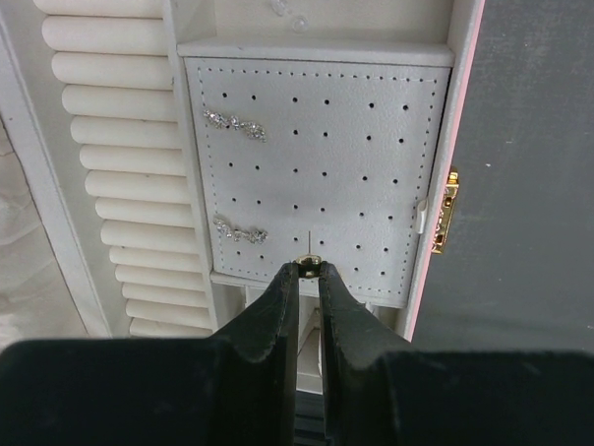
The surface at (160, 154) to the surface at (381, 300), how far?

About 12.2 cm apart.

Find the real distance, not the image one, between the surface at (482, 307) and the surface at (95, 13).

Around 27.5 cm, point to point.

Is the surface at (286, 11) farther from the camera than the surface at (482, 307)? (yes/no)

No

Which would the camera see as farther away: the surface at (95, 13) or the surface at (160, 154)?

The surface at (160, 154) is the more distant one.

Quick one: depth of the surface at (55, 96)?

Estimated at 16.8 cm.

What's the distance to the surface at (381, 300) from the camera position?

Roughly 17.8 cm from the viewpoint.

